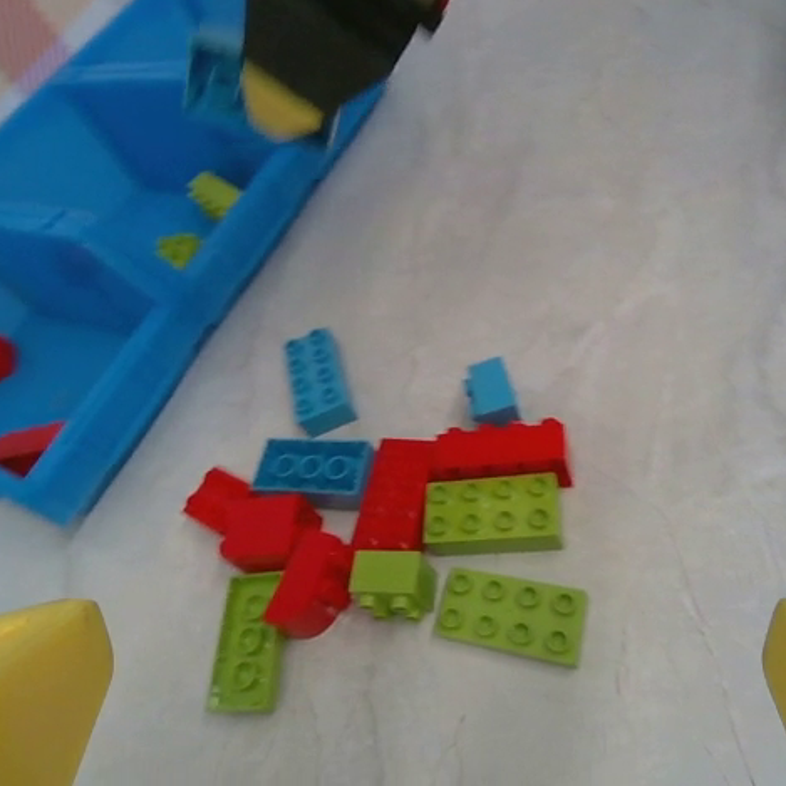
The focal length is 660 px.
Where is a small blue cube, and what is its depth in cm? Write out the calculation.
Location: (486, 384)
Opposite edges: (478, 362), (499, 424)
Size in pixels = √((499 − 478)² + (424 − 362)²) = 65 px
Physical size ≈ 3.5 cm
Depth = focal length × physical size ÷ size in pixels = 660 × 3.5 ÷ 65 = 35.5 cm
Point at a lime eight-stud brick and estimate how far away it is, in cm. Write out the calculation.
Location: (505, 513)
Opposite edges: (427, 517), (559, 511)
Size in pixels = √((559 − 427)² + (517 − 511)²) = 132 px
Physical size ≈ 6.2 cm
Depth = focal length × physical size ÷ size in pixels = 660 × 6.2 ÷ 132 = 31.0 cm
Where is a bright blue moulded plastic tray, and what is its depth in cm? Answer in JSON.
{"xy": [32, 245], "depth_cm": 41.8}
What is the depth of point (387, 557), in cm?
29.9
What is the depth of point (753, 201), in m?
0.39
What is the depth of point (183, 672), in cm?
33.1
